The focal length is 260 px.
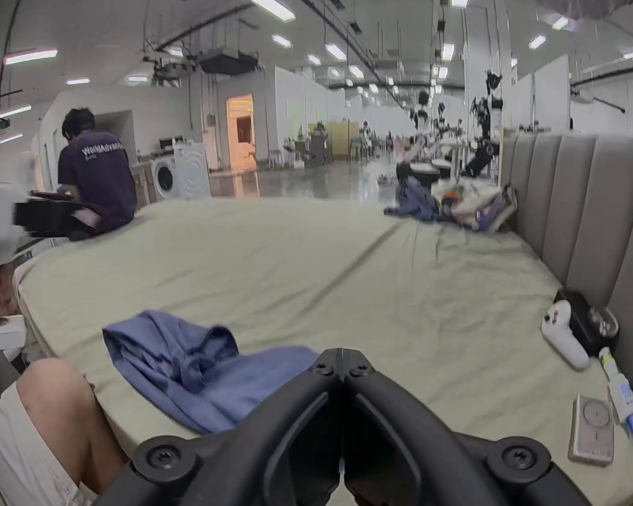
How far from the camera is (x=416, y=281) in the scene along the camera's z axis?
1.660 feet

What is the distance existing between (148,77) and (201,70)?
1.701 meters

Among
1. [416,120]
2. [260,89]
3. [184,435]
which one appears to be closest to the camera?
[184,435]

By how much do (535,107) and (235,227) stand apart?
11.328 ft

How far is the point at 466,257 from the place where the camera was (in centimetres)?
58.4

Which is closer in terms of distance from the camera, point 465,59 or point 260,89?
point 465,59

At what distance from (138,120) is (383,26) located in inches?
287.29

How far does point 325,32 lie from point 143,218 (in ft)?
24.465

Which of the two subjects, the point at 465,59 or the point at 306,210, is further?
the point at 465,59

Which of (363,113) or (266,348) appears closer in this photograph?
(266,348)

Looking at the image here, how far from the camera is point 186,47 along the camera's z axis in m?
5.266

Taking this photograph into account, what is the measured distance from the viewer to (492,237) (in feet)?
2.219

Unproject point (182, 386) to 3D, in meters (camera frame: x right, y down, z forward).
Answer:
(-0.179, 0.175, 0.285)

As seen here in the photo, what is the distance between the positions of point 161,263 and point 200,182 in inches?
118.88

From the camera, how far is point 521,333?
32.1 centimetres

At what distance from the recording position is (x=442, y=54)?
4.997 meters

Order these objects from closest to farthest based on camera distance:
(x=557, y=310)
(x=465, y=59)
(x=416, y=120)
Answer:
(x=557, y=310)
(x=416, y=120)
(x=465, y=59)

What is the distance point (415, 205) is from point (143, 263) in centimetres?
96.4

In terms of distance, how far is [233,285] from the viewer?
539mm

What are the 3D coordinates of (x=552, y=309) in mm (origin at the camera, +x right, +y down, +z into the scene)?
(397, 102, 307)

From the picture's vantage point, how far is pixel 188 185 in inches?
120.96

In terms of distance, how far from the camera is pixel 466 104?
4.471 m

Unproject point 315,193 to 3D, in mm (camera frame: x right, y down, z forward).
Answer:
(-25, -917, 3924)
